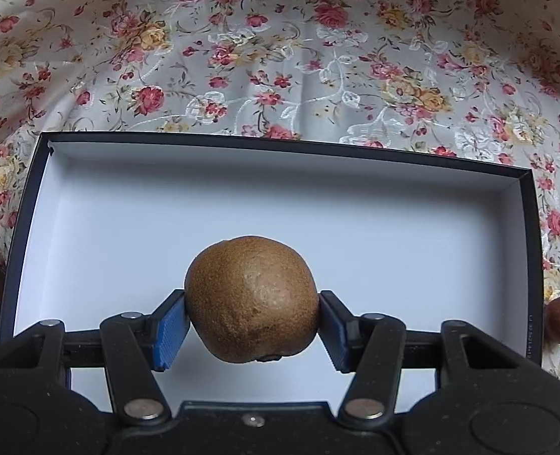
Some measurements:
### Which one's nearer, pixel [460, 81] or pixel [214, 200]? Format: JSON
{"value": "pixel [214, 200]"}

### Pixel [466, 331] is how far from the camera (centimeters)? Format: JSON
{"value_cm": 8.9}

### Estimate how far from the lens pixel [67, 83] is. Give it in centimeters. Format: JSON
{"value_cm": 26.4}

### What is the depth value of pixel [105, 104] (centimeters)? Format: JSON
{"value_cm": 25.3}

